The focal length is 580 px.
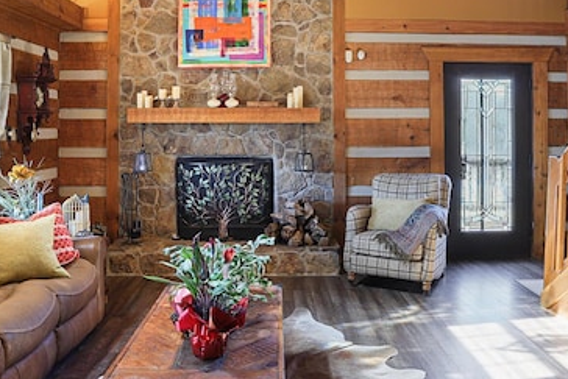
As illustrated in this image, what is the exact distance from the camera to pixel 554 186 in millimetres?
4274

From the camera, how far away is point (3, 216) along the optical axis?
399 centimetres

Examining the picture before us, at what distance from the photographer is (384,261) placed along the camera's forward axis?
5028mm

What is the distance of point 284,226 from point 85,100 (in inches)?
97.8

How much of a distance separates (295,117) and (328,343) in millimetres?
2618

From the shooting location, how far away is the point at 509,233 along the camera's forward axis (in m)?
6.23

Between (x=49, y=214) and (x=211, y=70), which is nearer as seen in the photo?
(x=49, y=214)

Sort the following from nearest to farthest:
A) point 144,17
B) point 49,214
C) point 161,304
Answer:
point 161,304 → point 49,214 → point 144,17

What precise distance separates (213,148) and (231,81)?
2.38 feet

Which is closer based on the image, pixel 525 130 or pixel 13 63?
pixel 13 63

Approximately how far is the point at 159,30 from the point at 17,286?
11.2 ft

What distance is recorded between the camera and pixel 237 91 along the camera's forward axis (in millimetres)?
5930

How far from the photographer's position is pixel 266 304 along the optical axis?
10.4ft

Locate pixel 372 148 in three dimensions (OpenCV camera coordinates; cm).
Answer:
(93, -44, 606)

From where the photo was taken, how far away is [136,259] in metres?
5.50

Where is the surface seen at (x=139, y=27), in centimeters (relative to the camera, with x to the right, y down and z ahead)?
(-151, -170, 587)

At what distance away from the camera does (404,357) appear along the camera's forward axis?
3549 mm

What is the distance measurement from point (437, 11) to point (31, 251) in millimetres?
4579

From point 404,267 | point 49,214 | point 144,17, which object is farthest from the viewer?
point 144,17

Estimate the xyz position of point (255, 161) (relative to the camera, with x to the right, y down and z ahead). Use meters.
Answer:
(-0.30, -0.30, 5.95)

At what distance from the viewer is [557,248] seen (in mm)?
4265

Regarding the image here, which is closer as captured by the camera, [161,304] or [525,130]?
[161,304]

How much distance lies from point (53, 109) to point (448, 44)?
4.17 m
